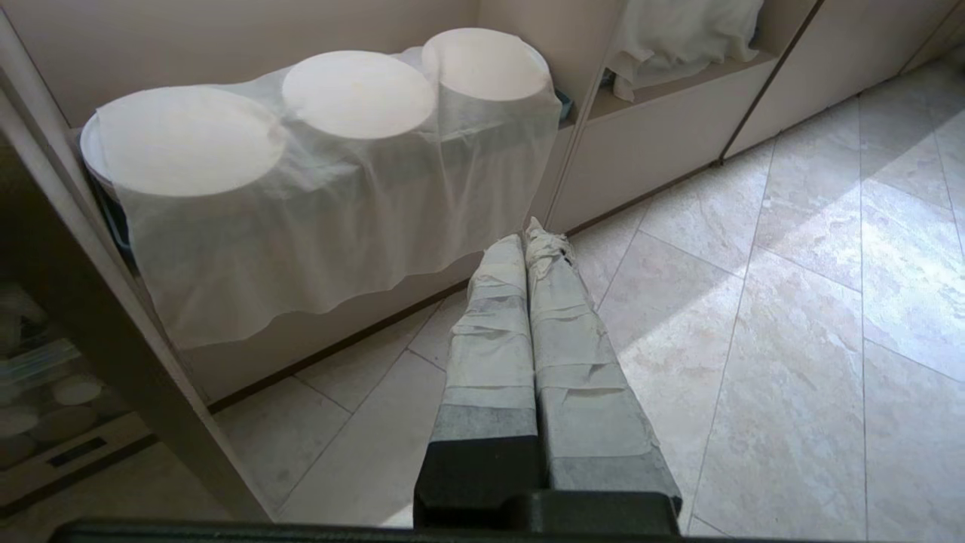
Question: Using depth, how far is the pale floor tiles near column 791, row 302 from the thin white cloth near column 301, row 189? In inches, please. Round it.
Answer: roughly 54 inches

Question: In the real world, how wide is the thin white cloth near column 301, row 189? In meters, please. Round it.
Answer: roughly 0.43 meters

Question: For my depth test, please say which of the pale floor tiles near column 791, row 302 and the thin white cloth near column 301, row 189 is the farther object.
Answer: the pale floor tiles

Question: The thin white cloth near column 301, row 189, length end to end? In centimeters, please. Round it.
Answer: roughly 75 centimeters

